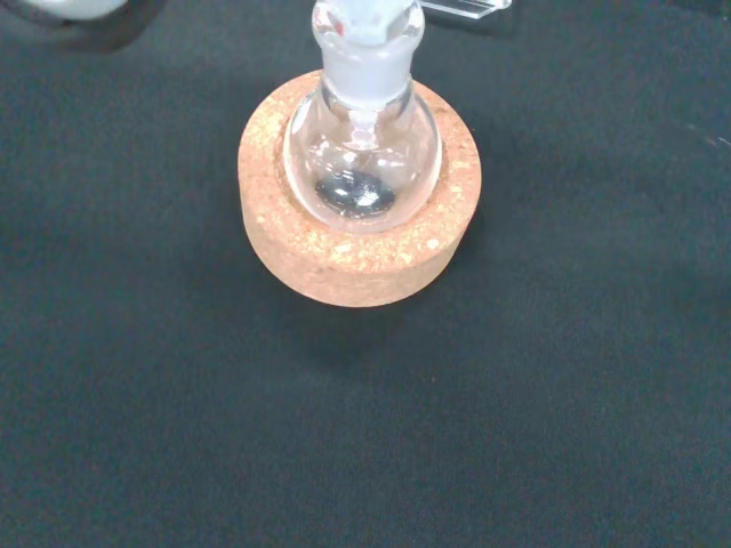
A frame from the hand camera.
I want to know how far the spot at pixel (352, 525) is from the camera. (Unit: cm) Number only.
20.5

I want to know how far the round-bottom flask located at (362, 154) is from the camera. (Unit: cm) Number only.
20.7

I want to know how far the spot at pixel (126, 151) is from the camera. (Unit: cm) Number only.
25.0

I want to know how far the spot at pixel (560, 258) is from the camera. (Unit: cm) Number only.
25.1

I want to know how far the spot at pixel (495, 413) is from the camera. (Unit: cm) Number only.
22.4

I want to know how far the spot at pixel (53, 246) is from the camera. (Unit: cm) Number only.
23.1

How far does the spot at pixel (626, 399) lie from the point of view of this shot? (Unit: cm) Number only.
23.2

